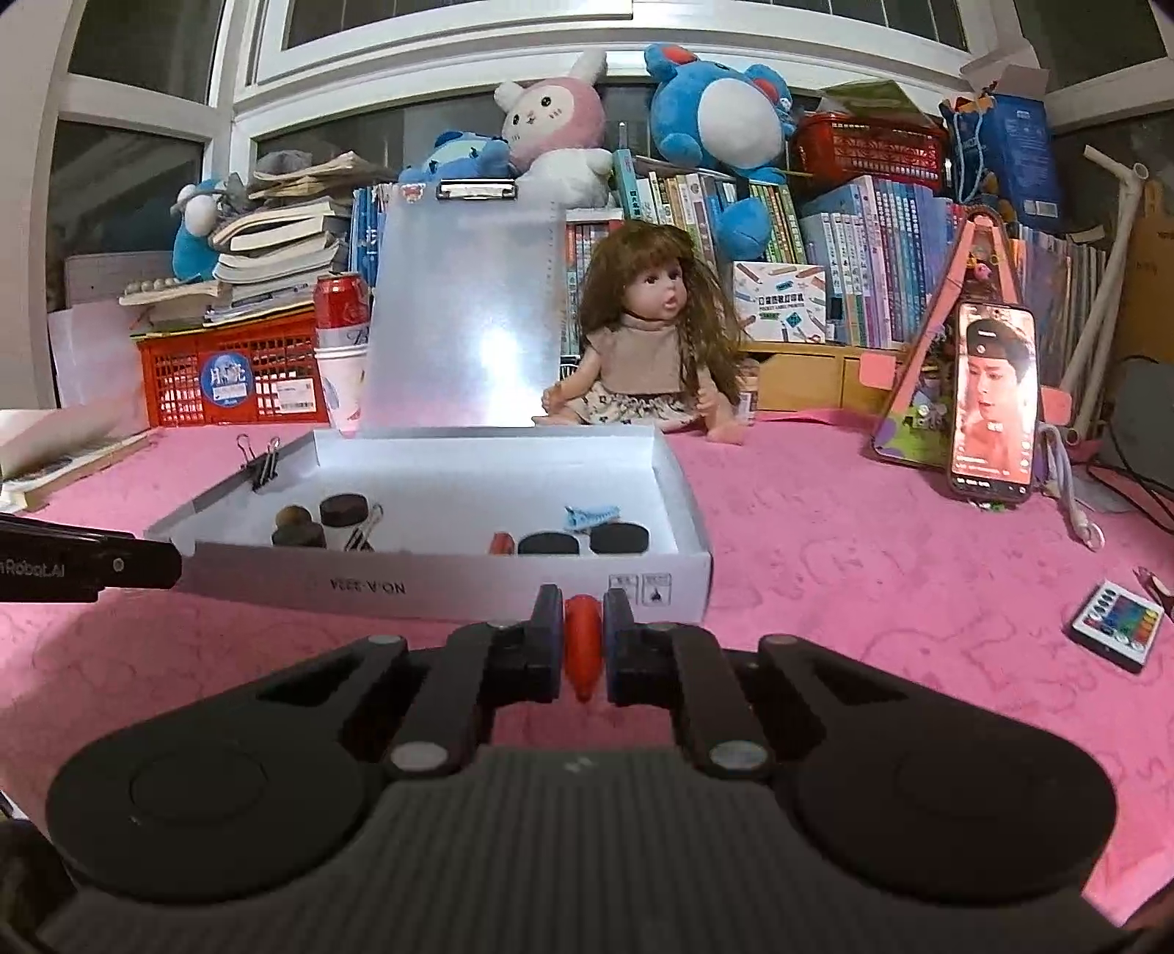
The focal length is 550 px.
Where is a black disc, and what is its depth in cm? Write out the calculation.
Position in the image: (613, 538)
Edge pixels: (590, 538), (649, 538)
Size in pixels = 649 - 590 = 59 px
True size ~ 3.3 cm
Distance from the camera = focal length * true size / size in pixels = 550 * 3.3 / 59 = 30.8 cm
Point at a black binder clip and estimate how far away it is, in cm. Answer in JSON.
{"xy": [263, 468], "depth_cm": 35.6}
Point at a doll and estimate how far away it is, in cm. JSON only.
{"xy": [658, 329], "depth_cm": 54.6}
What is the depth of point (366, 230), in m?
0.600
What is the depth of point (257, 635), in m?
0.214
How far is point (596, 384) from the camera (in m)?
0.597
